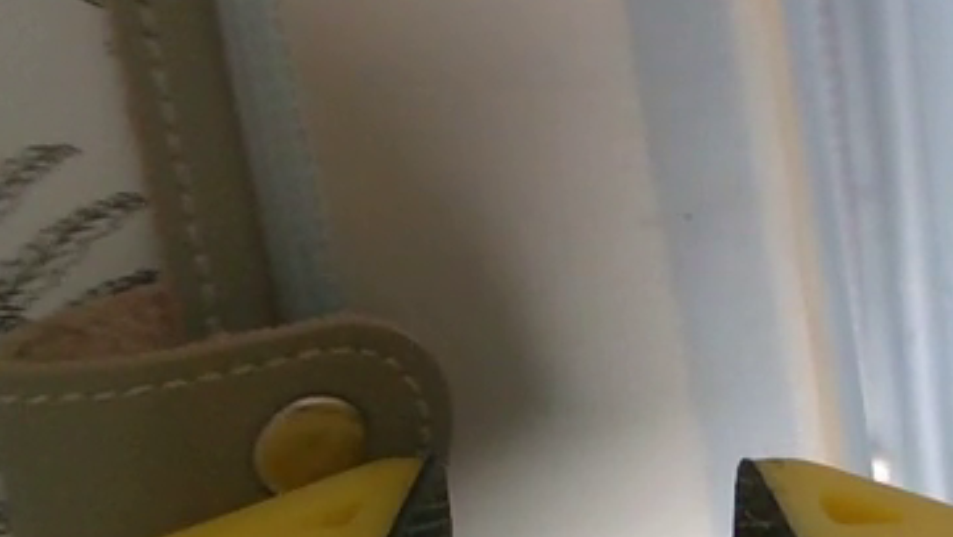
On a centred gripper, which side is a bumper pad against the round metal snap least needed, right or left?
right
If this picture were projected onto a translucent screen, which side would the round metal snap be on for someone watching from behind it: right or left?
right
